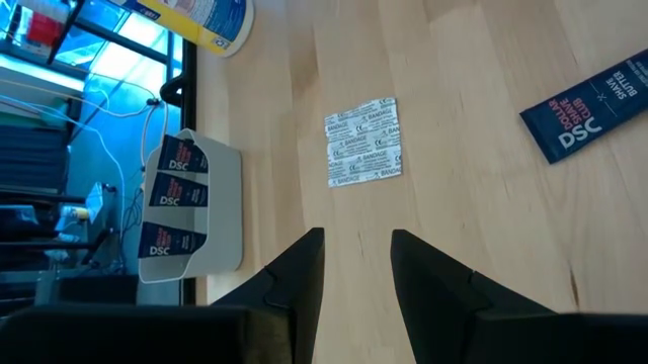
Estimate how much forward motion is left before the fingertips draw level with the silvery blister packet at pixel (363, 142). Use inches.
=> 9.6
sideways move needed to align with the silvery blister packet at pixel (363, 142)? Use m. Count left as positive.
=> -0.028
